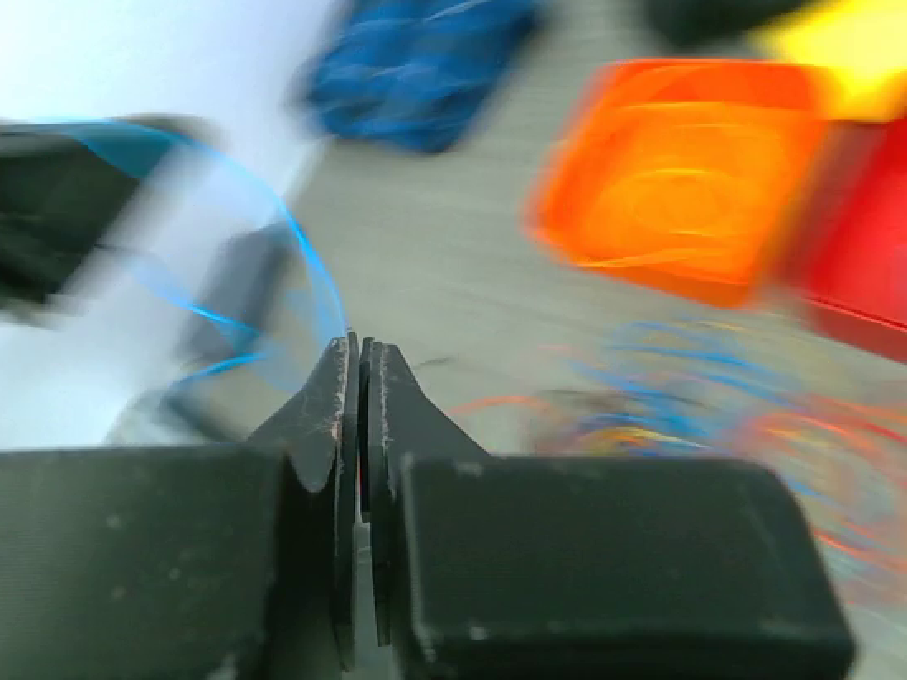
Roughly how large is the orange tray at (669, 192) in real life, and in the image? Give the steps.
Real span ≈ 19.5 cm
Opposite edges: (570, 130), (798, 197)
Apparent span = √((798 − 570)² + (197 − 130)²) = 238 px
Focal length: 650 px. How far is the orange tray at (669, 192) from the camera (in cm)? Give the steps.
Depth = focal length × real span / apparent span = 650 × 19.5 / 238 = 53.3 cm
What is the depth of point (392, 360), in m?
0.128
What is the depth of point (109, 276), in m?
0.812
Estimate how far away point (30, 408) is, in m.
0.775
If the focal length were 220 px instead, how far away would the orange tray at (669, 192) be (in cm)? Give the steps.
Depth = focal length × real span / apparent span = 220 × 19.5 / 238 = 18.0 cm
